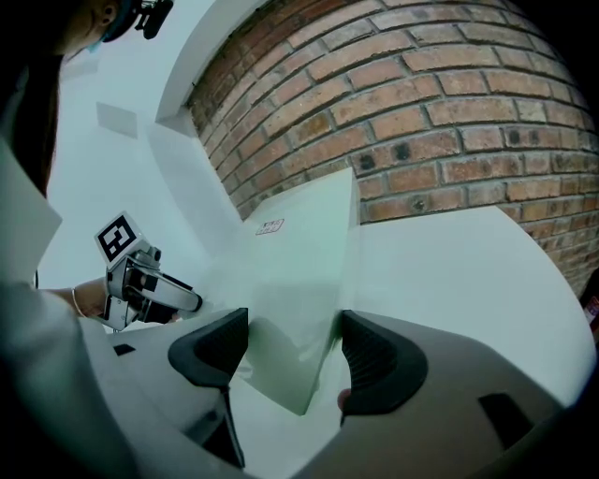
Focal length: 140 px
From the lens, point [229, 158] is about 42.6 cm away.
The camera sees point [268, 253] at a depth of 14.3 cm.
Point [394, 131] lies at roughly 20.7 cm from the camera.
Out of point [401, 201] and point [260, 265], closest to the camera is point [260, 265].
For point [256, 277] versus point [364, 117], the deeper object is point [364, 117].
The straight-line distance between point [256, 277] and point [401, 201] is 32.9 cm.
